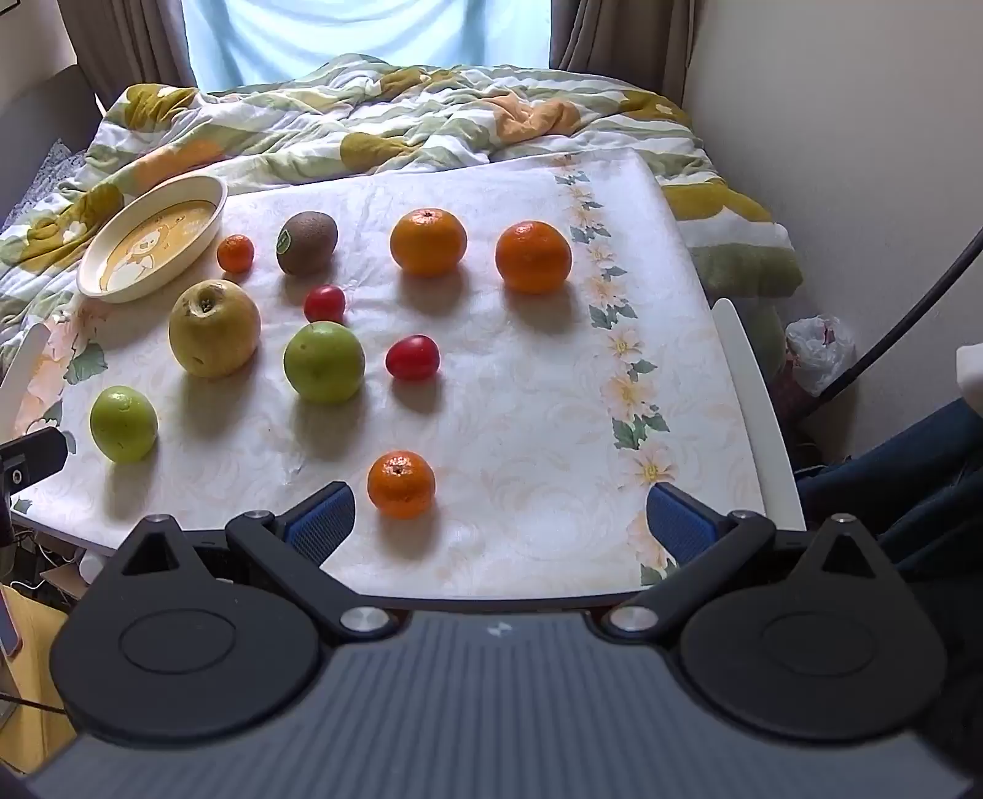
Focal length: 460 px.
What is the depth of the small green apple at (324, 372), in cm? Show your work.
Actual size ≈ 4.9 cm
Edge pixels: (324, 321), (324, 402)
Apparent size = 402 − 321 = 81 px
Depth = focal length × actual size ÷ apparent size = 460 × 4.9 ÷ 81 = 27.8 cm
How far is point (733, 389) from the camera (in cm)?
27.6
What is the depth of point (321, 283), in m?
0.34
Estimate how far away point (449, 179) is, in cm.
43.6
